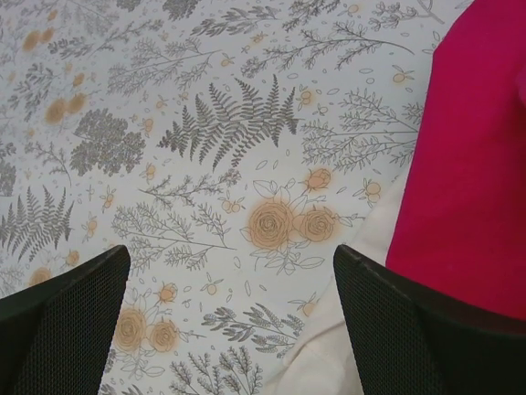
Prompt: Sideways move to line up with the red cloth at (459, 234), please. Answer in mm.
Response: Right 113 mm

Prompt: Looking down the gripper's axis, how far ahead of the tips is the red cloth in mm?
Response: About 22 mm

